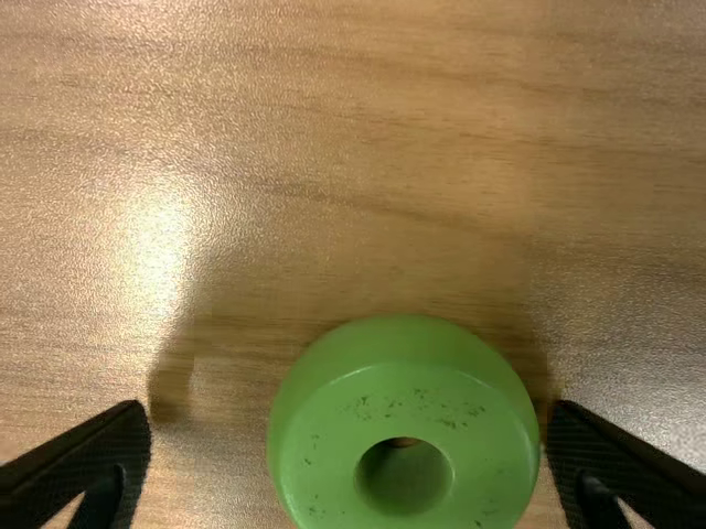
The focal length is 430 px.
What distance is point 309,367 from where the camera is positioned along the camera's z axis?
0.267ft

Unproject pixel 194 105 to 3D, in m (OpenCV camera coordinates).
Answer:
(-0.029, -0.031, 0.081)

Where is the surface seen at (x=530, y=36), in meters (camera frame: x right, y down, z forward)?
(0.033, -0.041, 0.075)

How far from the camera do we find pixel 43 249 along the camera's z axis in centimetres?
9.0

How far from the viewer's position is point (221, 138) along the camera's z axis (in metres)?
0.082

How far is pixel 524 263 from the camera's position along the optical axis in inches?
3.40

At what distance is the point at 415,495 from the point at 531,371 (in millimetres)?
36

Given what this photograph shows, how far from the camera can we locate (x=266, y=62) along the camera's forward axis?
0.078 m

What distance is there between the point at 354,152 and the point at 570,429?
0.069 m

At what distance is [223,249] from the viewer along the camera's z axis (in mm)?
88

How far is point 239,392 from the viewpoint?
0.319 feet

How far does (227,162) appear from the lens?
0.273 ft

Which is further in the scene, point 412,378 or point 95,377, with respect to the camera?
point 95,377

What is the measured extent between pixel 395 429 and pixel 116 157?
2.92 inches

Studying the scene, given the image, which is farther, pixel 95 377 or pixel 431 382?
pixel 95 377

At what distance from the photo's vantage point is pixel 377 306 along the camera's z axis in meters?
0.090

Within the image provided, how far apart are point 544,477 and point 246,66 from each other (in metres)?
0.096

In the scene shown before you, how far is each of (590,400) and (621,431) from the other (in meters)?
0.020

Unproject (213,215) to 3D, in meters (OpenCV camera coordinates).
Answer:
(-0.027, -0.010, 0.086)

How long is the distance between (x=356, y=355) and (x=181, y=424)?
52 millimetres
